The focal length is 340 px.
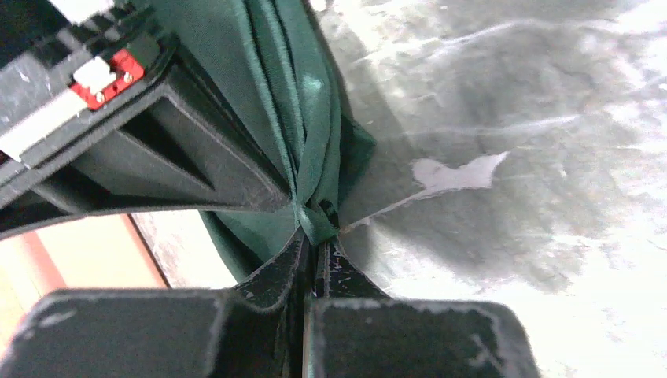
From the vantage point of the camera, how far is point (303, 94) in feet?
0.468

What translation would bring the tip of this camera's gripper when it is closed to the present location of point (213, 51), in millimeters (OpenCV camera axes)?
(-52, -86, 16)

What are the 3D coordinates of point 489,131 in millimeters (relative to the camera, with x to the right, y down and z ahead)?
(49, -19, 106)

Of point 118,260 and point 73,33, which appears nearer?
point 73,33

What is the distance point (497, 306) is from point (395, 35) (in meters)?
0.104

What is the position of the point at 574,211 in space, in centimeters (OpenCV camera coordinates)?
(7.1, 0.6, 9.8)

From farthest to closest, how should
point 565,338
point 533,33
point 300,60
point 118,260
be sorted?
point 118,260, point 300,60, point 565,338, point 533,33

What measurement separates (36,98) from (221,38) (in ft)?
0.294

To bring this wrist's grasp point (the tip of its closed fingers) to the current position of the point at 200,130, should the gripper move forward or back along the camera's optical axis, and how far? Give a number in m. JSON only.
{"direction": "back", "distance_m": 0.021}

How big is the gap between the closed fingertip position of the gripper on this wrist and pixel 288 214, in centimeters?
3.7

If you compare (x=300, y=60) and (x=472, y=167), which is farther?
(x=300, y=60)

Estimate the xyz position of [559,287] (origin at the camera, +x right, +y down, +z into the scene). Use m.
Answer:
(0.073, 0.031, 0.108)

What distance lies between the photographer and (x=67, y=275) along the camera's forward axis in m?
0.346

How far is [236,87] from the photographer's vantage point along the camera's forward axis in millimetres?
164

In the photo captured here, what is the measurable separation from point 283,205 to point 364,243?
0.042 meters

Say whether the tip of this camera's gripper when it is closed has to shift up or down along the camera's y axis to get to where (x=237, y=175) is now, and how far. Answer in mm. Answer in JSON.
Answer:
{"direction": "up", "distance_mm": 24}

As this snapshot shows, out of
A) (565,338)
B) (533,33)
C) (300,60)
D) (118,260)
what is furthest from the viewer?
(118,260)

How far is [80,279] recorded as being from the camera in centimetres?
35.1

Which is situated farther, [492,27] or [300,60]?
[300,60]

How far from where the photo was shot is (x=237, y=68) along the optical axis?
0.162m

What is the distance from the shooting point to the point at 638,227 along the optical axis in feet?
0.294

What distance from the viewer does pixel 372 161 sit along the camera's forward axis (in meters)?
0.141

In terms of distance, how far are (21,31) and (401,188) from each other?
13.4 centimetres

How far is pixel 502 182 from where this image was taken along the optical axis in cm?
10.9

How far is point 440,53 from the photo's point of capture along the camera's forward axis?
10.8 cm

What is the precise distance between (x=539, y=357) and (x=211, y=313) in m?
0.133
